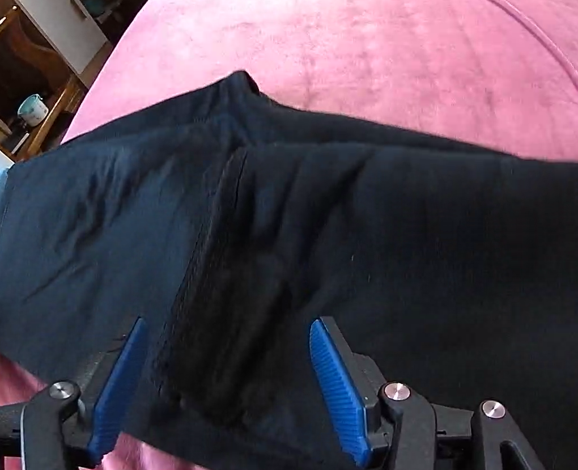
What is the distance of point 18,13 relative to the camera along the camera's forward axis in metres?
0.80

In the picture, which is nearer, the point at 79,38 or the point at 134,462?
the point at 134,462

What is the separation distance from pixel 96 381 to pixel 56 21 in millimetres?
1568

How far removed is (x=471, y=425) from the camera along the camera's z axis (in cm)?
7.2

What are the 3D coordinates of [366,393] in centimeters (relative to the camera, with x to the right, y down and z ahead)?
(2.1, 3.9, 8.0)

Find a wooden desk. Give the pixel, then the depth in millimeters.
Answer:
[3,60], 949 millimeters

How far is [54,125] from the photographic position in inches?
44.17

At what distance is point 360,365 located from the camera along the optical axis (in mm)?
92

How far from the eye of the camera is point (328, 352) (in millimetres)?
101

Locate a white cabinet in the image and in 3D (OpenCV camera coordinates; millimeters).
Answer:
[55,3], at (-914, -974, 961)

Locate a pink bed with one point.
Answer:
(400,21)

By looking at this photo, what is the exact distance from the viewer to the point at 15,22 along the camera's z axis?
80.0 centimetres

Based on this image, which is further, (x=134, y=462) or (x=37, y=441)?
(x=134, y=462)

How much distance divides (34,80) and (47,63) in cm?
8.8

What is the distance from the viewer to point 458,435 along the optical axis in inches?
2.75

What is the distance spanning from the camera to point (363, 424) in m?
0.07

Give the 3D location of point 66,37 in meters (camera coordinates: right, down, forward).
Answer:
(-0.894, -0.843, 1.071)

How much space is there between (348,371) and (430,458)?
3.6 centimetres
